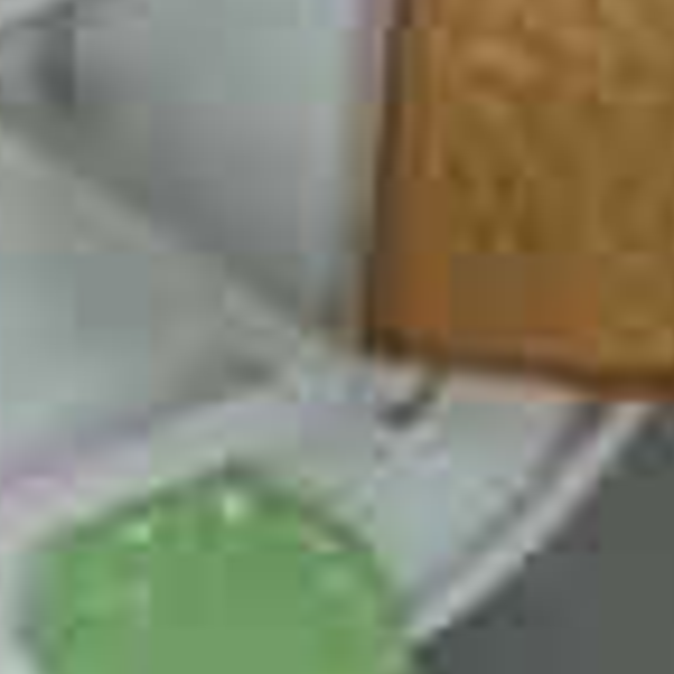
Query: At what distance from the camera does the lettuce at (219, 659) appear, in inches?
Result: Roughly 9.9 in
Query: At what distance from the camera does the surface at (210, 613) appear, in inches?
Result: Roughly 9.9 in
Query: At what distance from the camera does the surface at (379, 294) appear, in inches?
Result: Roughly 8.8 in
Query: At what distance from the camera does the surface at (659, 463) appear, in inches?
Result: Roughly 12.9 in
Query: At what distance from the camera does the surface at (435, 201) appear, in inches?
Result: Roughly 8.6 in
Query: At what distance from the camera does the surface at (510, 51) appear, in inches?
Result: Roughly 8.2 in
